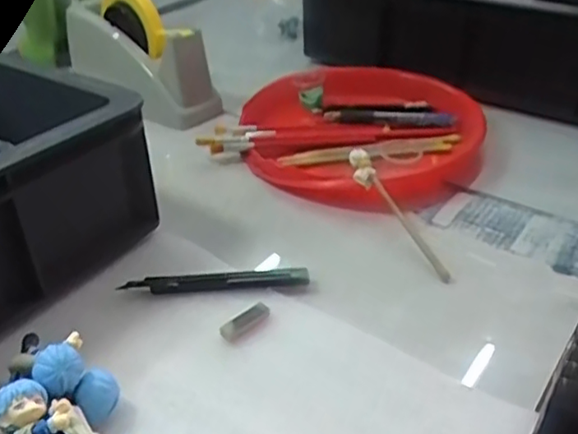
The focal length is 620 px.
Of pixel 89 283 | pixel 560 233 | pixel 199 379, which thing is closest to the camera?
pixel 199 379

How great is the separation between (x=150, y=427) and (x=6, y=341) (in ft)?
0.450

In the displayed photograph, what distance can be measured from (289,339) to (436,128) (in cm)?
36.7

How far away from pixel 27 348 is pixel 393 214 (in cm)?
29.7

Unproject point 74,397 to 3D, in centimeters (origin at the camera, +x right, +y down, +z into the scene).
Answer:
(-12.4, 10.4, 36.0)

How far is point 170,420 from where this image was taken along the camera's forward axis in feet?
1.217

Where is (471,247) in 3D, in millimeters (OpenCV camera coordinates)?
(150, 25, 512)

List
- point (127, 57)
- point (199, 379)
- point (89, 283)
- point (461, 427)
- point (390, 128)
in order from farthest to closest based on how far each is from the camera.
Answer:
1. point (127, 57)
2. point (390, 128)
3. point (89, 283)
4. point (199, 379)
5. point (461, 427)

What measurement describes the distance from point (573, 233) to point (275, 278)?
10.22 inches

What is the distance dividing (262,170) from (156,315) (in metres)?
0.223

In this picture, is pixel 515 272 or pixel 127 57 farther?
pixel 127 57

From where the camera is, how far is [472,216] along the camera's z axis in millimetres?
551

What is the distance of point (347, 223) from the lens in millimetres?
527

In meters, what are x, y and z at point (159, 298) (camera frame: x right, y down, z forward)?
(-0.095, 0.060, 0.455)

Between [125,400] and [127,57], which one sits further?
[127,57]

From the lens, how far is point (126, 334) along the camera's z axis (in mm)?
422

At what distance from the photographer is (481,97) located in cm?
86.5

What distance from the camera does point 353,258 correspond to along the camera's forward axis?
1.623 ft

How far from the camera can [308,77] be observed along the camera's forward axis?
720mm

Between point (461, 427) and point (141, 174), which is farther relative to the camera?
point (141, 174)

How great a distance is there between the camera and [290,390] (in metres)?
0.388

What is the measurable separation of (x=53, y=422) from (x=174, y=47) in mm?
455

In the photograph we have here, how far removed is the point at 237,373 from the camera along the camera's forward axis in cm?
39.9
